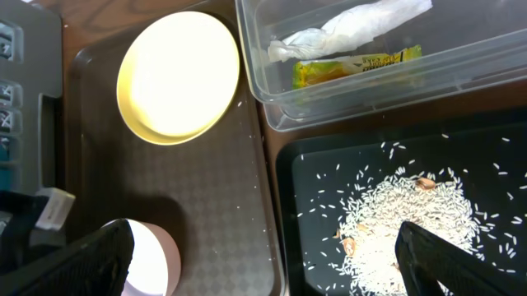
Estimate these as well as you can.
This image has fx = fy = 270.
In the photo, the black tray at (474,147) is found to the right of the gripper.
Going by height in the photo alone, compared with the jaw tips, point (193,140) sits higher.
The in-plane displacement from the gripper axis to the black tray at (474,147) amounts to 0.207 metres to the right and 0.037 metres down.
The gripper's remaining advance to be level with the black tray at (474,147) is 0.164 metres.
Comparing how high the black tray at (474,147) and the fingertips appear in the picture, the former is higher.
